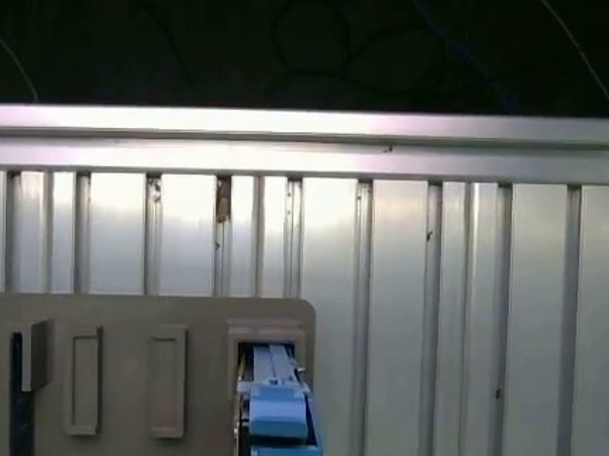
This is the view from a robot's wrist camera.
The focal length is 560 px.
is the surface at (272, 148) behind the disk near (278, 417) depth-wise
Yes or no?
Yes.

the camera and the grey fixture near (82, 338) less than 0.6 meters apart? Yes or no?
Yes.

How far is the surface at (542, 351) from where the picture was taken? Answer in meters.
I'd say 0.329 meters.

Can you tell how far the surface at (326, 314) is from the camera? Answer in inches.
It's about 12.5 inches away.

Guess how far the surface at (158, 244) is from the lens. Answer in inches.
The depth is 12.3 inches.

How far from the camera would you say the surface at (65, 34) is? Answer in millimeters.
The surface at (65, 34) sits about 1111 millimeters away.

